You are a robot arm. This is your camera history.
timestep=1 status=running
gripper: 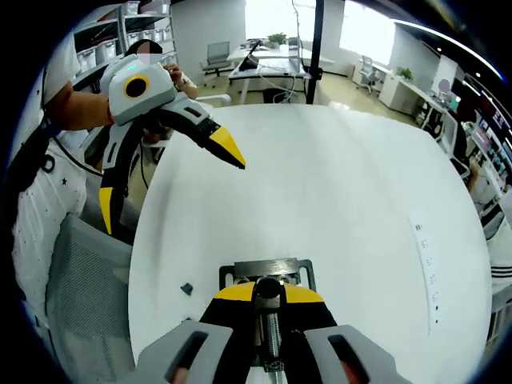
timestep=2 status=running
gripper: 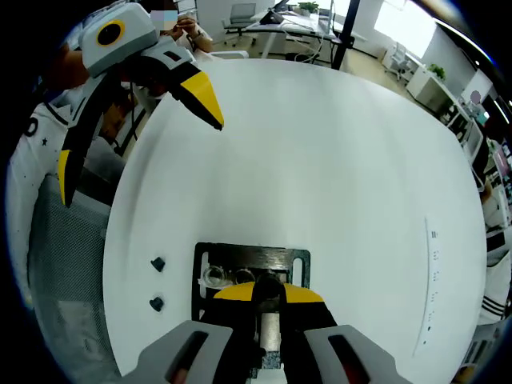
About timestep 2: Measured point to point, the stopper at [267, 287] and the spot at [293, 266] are 8.4 cm apart.
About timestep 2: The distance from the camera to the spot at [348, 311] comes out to 17.0 cm.
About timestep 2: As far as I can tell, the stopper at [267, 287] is 11.4 cm from the camera.
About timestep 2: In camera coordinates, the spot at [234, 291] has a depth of 8.7 cm.
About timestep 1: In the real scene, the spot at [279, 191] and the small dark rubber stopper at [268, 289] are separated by 22.3 cm, point to point.
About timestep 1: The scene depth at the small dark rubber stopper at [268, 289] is 11.0 cm.
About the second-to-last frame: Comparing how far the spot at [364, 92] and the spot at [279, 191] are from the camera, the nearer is the spot at [279, 191].
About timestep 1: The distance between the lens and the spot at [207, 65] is 243.9 cm.
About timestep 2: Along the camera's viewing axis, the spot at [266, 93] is 29.9 cm out.
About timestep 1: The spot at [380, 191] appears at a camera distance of 31.7 cm.
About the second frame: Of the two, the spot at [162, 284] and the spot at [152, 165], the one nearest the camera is the spot at [162, 284].
